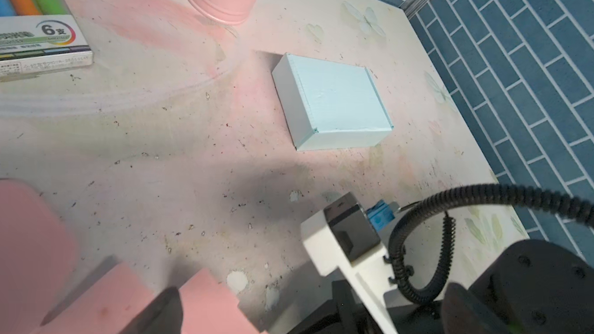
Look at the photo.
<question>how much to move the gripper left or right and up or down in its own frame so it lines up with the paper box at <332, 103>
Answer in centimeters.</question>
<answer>right by 3.2 and down by 6.0</answer>
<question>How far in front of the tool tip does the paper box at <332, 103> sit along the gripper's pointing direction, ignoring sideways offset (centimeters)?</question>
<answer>28.9</answer>
